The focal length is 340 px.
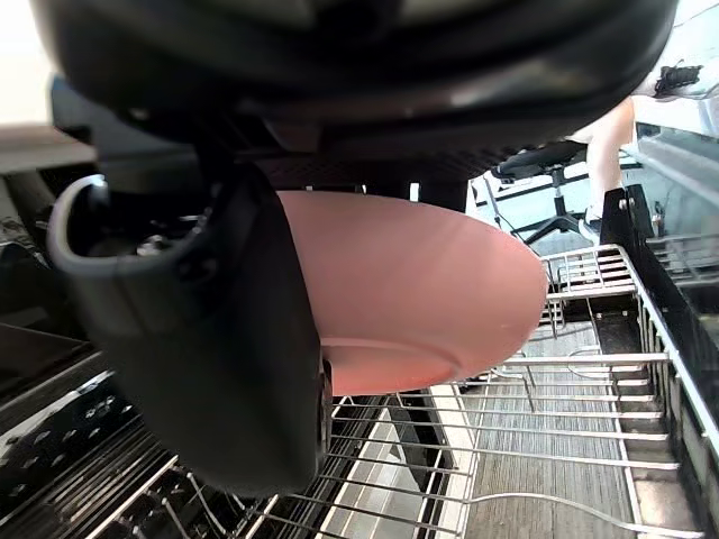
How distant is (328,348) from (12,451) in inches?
9.95

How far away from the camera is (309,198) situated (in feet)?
0.260

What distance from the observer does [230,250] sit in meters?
0.051

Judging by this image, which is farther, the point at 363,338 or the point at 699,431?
the point at 699,431

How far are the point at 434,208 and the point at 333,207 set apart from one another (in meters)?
0.025

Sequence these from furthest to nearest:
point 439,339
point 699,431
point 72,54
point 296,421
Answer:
point 699,431, point 439,339, point 296,421, point 72,54

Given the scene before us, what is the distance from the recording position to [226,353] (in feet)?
0.177

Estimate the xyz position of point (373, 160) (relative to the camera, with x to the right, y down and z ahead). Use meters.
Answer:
(0.002, -0.021, 0.064)

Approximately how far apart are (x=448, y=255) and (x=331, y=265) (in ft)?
0.097

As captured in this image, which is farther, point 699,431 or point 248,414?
point 699,431

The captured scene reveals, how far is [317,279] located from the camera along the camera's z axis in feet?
0.259

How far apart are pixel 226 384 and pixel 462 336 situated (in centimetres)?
6.0

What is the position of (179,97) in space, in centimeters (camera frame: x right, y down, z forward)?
(-2.5, -2.3, 4.6)

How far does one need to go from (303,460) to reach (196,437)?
23 mm

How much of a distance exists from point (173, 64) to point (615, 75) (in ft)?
0.195

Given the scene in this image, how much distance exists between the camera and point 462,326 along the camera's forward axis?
90mm

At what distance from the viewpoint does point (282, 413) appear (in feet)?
0.214

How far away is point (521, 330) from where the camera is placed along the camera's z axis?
98 millimetres

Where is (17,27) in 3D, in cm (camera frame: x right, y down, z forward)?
(-18.6, -13.1, 17.3)

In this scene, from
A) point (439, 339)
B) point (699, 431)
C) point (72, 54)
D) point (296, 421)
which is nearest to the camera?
point (72, 54)

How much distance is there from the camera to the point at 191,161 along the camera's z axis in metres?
0.050

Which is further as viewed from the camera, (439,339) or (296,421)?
(439,339)

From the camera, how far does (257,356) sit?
0.058 m
